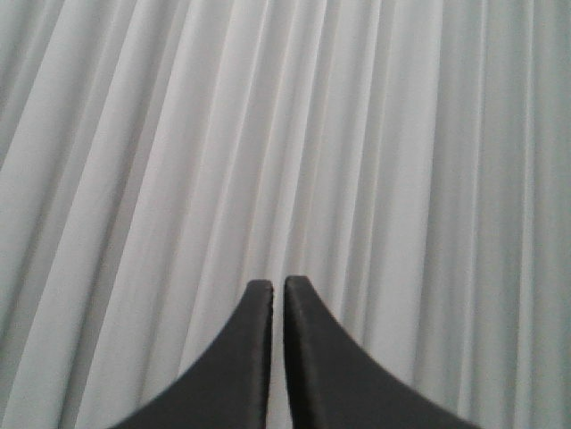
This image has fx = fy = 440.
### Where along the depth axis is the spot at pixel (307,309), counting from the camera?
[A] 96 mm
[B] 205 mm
A

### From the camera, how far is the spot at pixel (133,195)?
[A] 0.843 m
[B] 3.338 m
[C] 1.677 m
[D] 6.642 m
A

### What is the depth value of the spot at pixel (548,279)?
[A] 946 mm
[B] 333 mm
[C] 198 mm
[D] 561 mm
A

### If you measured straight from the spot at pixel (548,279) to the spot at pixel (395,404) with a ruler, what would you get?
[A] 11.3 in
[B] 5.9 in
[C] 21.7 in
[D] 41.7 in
D

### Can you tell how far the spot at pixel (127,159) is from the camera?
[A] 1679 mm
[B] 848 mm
B

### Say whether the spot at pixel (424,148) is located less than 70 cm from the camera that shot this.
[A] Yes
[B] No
B

